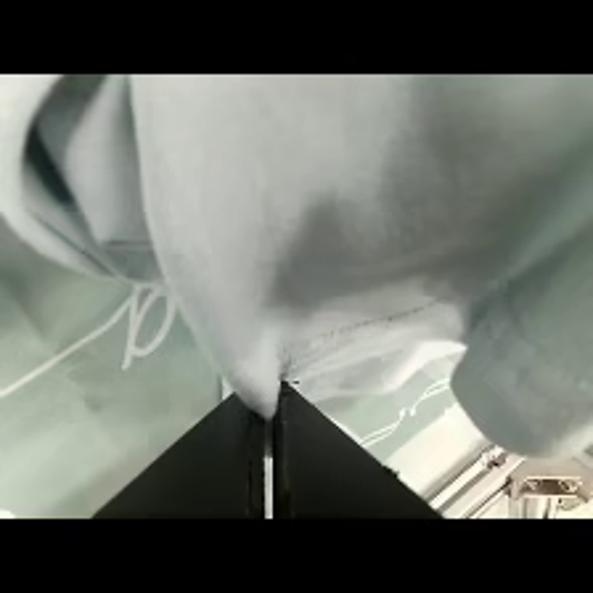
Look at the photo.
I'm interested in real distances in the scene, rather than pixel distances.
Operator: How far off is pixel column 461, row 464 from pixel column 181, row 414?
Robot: 181 millimetres.
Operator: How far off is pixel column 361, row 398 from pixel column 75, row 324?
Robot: 116 millimetres.
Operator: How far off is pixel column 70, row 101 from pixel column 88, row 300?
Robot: 47 millimetres.
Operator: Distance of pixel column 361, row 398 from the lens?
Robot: 228 millimetres.
